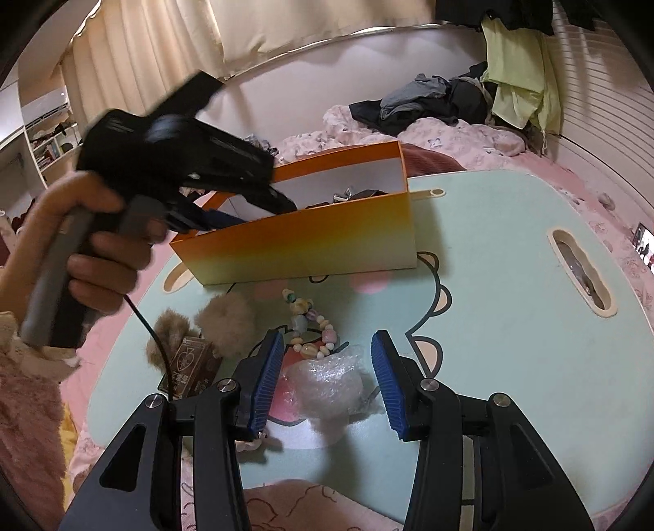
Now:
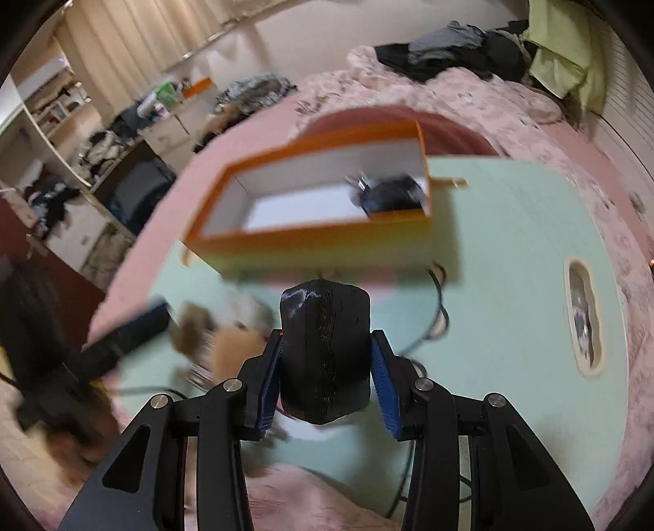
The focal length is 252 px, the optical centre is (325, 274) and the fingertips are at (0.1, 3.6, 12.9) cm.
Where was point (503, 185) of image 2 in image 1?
[477, 188]
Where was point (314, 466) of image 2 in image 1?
[310, 477]
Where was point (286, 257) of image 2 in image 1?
[274, 255]
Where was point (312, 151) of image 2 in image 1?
[298, 176]
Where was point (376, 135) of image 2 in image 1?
[358, 155]
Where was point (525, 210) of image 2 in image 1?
[500, 202]
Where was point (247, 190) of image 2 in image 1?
[236, 211]
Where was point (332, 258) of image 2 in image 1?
[320, 258]
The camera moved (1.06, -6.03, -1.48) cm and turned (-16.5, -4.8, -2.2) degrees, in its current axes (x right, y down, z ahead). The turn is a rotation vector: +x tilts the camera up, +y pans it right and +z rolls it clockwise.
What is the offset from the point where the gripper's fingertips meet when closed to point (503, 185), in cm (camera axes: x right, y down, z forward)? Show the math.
In image 1: (477, 188)
Lens distortion: noticeable, but triangulation still works here
Corrected for the turn = (477, 188) rotated by (16.5, 4.8, 2.2) degrees = (542, 94)
Parallax in y = 94 - 185 = -91 px
Pixels from centre = 94 - 274 = -180 px
Depth = (focal length * move down - pixels from centre * move ahead) / parallax = (252 * (-6.03) - (-180) * (-1.48)) / (-91) = (-1519.56 - 266.4) / (-91) = -1785.96 / (-91) = 19.6 cm
Right of the camera ≈ 18.1 cm
Down from the camera ≈ -9.0 cm
From the fingertips = (right, down, depth) - fingertips = (18.1, -9.0, 19.6) - (0.1, 3.6, 12.9) = (18.0, -12.6, 6.7) cm
Between the fingers? no
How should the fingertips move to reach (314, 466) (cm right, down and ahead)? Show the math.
In image 1: (310, 477)
Lens distortion: too large to triangulate
Depth ≈ 14.3 cm
Right of the camera ≈ -0.8 cm
Down from the camera ≈ 13.9 cm
From the fingertips = (right, down, depth) - fingertips = (-0.8, 13.9, 14.3) - (0.1, 3.6, 12.9) = (-0.9, 10.3, 1.4) cm
Between the fingers? no
